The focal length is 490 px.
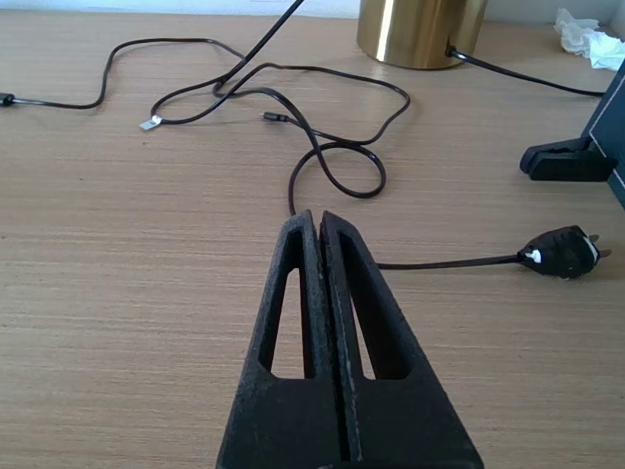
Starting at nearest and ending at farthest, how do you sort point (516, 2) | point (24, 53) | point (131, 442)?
point (131, 442) < point (24, 53) < point (516, 2)

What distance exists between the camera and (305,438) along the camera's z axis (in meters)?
0.071

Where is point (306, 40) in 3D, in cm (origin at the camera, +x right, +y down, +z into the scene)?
(-0.9, -20.6, 52.5)

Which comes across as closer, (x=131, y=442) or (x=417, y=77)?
(x=131, y=442)

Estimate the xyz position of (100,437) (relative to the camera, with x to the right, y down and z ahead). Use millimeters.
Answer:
(-104, 99, 229)

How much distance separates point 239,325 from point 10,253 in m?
0.161

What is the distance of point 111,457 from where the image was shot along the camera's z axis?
223 mm

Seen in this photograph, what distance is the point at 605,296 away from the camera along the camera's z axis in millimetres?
320

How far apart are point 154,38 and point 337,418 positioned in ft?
1.737

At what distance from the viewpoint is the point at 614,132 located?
15.61 inches

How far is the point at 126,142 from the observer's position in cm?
39.1

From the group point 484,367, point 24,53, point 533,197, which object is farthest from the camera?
point 24,53

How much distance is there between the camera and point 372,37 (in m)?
0.500

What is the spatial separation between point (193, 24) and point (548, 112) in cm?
37.3

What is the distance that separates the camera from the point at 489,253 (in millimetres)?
337

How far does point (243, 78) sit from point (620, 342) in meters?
0.362

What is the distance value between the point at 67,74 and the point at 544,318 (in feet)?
1.484

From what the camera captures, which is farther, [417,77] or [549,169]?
[417,77]

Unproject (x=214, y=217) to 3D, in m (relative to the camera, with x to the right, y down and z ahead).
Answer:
(-0.069, -0.012, 0.339)

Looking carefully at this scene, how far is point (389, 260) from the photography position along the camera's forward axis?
325mm

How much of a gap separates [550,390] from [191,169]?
278 mm

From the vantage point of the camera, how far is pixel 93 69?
0.464m

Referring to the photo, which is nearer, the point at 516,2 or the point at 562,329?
the point at 562,329
